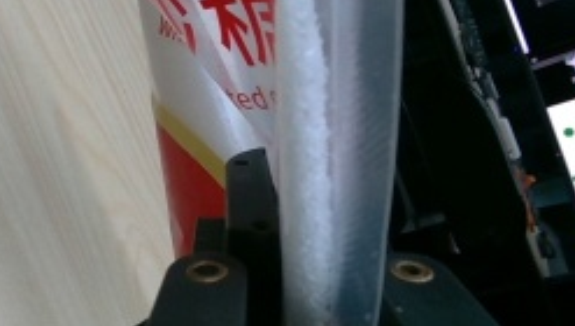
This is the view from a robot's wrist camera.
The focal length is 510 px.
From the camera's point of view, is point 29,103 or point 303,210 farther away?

Point 29,103

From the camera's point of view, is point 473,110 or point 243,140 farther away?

Point 473,110

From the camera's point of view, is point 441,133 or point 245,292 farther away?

Point 441,133

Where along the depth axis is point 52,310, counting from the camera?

21.9 cm

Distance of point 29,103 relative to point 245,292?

21.8 cm

